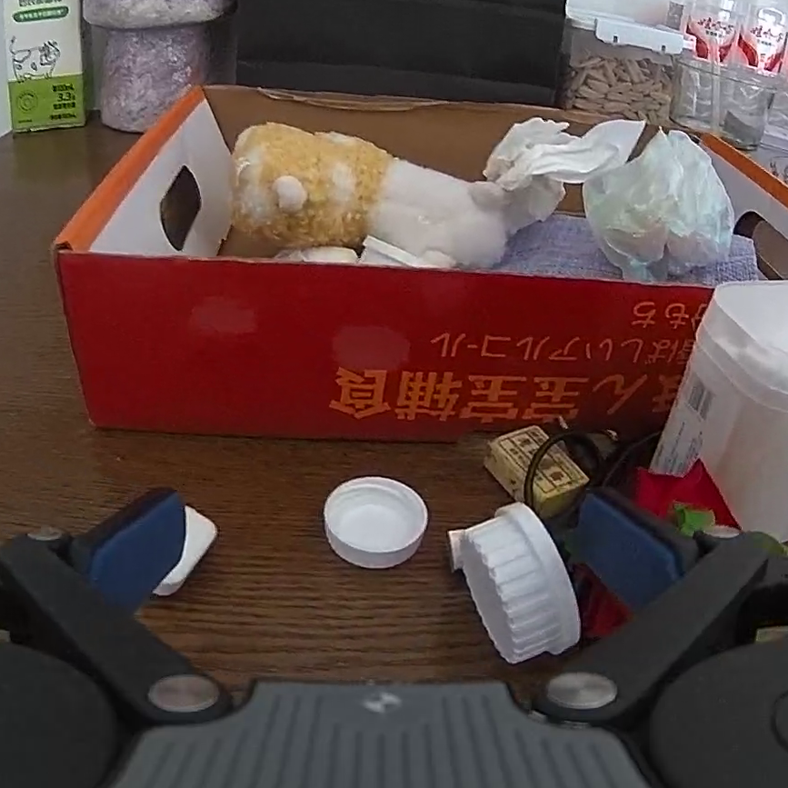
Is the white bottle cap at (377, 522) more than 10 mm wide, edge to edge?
yes
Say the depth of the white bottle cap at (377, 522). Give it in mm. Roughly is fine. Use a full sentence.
In this image, the depth of the white bottle cap at (377, 522) is roughly 195 mm.
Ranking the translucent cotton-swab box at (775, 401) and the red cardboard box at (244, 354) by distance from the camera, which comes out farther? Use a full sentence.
Between the translucent cotton-swab box at (775, 401) and the red cardboard box at (244, 354), the more distant from the lens is the red cardboard box.
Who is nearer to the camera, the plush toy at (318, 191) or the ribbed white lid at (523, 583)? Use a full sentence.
Between the plush toy at (318, 191) and the ribbed white lid at (523, 583), the one closer to the camera is the ribbed white lid.
